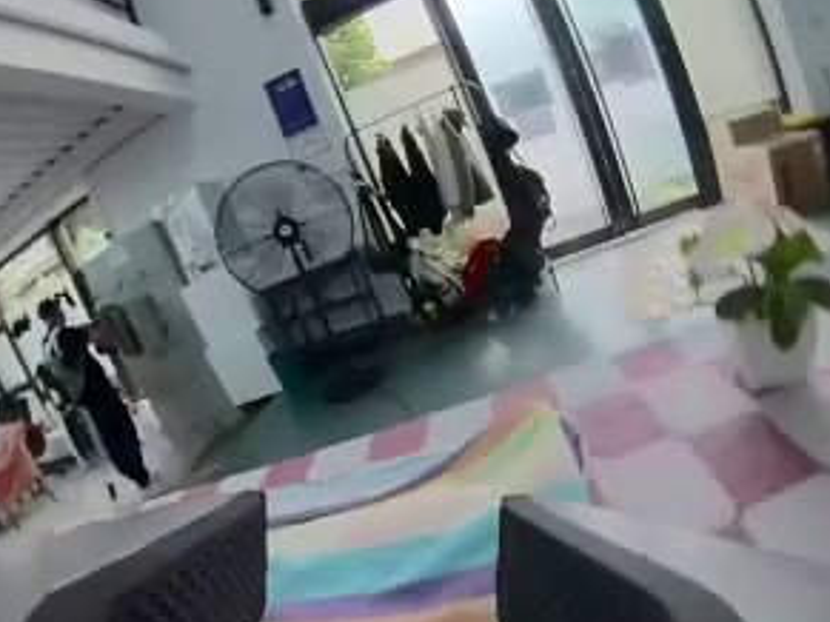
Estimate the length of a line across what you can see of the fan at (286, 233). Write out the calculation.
Actual span ≈ 127.4 cm
Edge pixels: (258, 166), (336, 350)
Span in the image = √((336 − 258)² + (350 − 166)²) = 200 px
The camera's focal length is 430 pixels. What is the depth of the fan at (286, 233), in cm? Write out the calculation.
Distance = focal length × actual span / span in the image = 430 × 127.4 / 200 = 273.9 cm
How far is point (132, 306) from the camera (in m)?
3.006
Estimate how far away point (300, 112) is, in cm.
302.0
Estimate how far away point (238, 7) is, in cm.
289.0
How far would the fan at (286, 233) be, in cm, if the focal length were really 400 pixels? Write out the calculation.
Distance = focal length × actual span / span in the image = 400 × 127.4 / 200 = 254.8 cm
